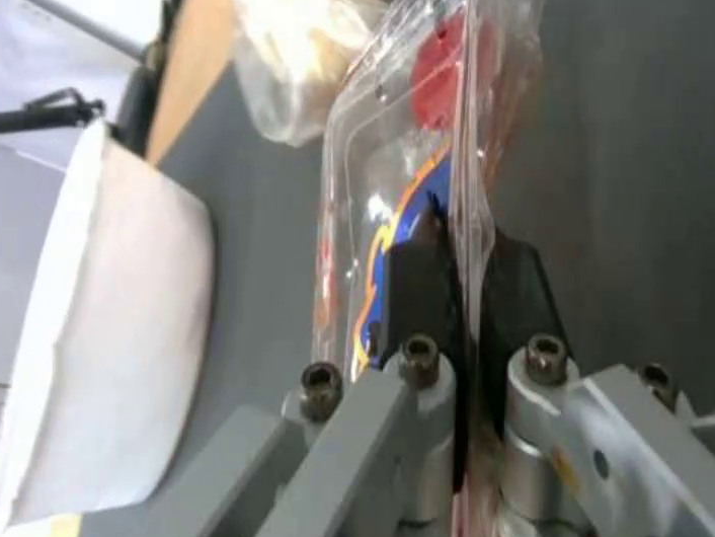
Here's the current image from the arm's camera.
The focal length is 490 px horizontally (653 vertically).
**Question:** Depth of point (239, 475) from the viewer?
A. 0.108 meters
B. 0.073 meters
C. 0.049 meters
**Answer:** B.

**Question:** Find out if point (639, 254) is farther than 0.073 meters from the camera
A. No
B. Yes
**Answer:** B.

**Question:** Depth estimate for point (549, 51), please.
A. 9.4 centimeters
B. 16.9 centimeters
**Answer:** B.

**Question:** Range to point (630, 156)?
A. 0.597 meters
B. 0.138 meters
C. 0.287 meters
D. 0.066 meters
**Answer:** B.

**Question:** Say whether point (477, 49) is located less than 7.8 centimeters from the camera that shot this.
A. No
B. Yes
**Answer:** A.

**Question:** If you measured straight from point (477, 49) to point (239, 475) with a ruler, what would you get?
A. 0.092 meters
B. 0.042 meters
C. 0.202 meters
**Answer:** A.

